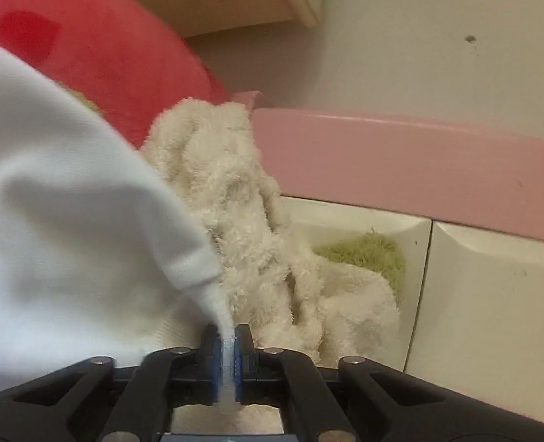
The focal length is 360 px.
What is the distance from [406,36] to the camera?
46.4 cm

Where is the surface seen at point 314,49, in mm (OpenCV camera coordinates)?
(68, -255, 509)

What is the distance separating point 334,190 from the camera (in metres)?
0.35

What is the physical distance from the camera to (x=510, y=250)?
0.29 m

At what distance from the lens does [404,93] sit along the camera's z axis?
0.45m

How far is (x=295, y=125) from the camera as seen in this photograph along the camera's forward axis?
0.37 meters

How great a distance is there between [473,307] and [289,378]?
10.94 inches

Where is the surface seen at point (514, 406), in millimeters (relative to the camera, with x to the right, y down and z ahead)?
(234, 165, 259)

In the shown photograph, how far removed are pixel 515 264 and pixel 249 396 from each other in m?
0.30

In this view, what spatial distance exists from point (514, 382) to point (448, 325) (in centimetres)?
9.2

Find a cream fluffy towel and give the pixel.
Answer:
[243, 212]

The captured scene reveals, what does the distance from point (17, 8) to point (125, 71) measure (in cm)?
9.8

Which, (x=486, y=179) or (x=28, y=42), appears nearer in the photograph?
(x=28, y=42)

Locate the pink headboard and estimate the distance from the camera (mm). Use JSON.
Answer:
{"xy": [431, 154], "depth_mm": 326}

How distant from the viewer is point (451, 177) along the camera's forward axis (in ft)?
1.04

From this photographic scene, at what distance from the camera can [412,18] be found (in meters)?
0.47

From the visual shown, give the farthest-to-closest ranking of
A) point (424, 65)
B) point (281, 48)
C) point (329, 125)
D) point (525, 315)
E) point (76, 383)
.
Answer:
point (281, 48), point (424, 65), point (329, 125), point (525, 315), point (76, 383)

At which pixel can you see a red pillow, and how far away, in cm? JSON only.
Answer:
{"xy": [73, 29], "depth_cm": 20.2}

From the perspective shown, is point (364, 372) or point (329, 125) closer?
point (364, 372)

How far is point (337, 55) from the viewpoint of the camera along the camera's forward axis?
0.49 meters
